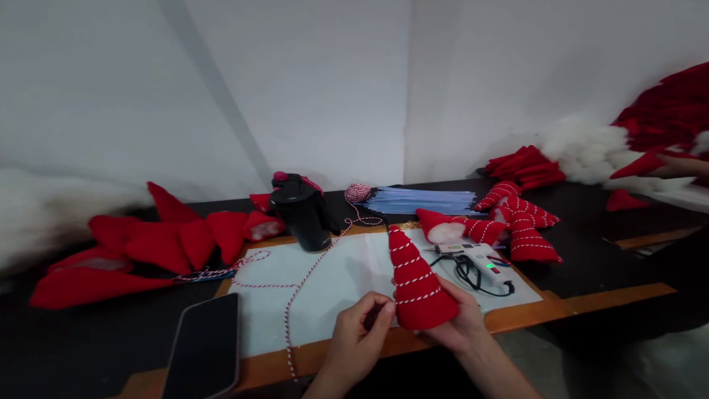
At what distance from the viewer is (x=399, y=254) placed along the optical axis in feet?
0.831

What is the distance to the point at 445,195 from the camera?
62.3 centimetres

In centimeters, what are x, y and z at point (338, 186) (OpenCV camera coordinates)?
(-5.1, -5.9, 72.2)

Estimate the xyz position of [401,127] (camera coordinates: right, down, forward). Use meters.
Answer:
(0.144, -0.283, 0.613)

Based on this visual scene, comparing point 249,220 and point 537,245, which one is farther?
point 249,220

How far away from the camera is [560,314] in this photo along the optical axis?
268mm

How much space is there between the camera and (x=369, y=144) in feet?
2.093

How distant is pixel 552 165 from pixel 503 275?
23.77 inches

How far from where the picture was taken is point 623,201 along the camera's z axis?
1.615ft

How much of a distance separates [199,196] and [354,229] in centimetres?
58.2

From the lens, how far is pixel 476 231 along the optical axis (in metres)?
0.417

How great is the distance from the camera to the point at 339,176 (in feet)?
2.323

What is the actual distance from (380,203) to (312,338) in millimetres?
436

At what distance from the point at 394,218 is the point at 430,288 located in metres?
0.335

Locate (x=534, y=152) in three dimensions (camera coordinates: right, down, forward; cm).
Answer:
(63.5, -22.3, 64.7)

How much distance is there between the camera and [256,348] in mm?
299

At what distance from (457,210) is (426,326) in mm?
429

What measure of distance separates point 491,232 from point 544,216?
206mm

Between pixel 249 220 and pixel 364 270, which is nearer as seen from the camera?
pixel 364 270

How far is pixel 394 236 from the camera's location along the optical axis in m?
0.270
